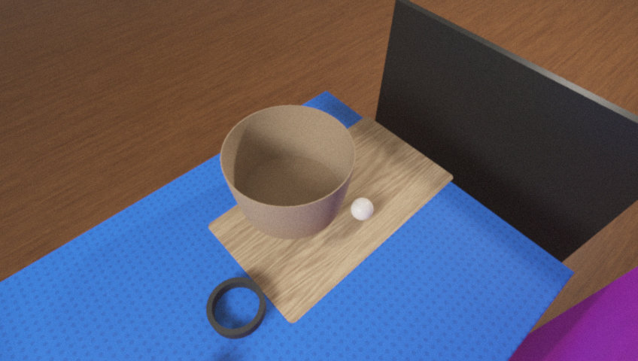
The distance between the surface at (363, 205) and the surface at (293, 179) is 168 millimetres.
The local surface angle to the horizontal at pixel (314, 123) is 85°.
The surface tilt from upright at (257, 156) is 9°.
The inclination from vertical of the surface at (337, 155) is 7°.
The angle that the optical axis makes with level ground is 53°.
